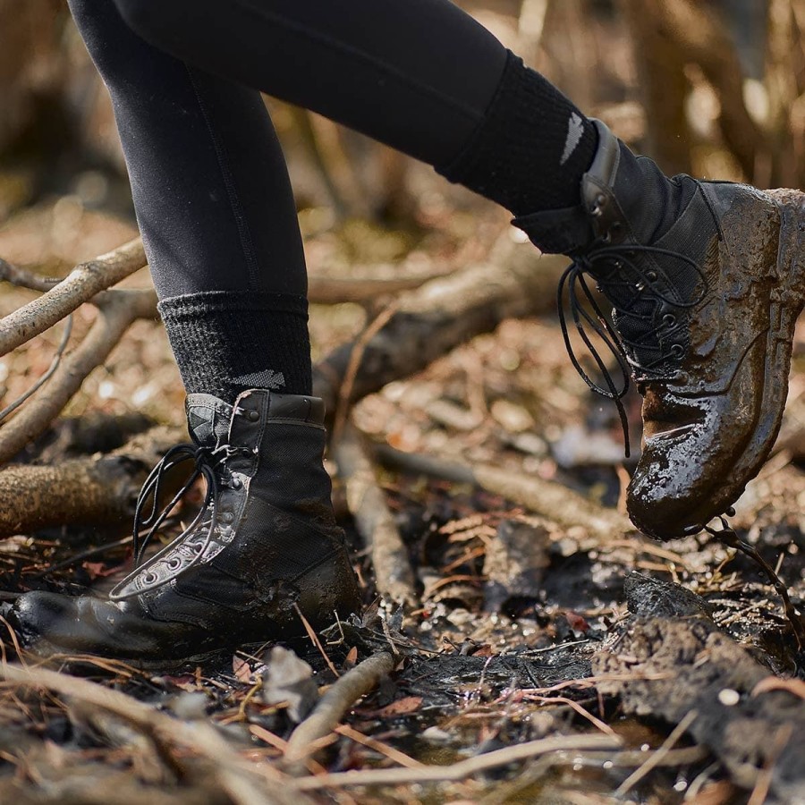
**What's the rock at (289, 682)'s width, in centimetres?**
4.3 cm or so.

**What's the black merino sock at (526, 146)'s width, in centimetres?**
10.9 cm or so.

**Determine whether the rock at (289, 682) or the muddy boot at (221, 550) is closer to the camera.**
The closer one is the rock.

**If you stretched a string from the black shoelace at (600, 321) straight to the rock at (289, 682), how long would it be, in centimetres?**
About 46.3 cm, straight-line.

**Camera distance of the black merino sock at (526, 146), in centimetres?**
It's roughly 109.8 cm from the lens.

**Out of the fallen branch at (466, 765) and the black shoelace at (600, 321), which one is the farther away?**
My answer is the black shoelace.

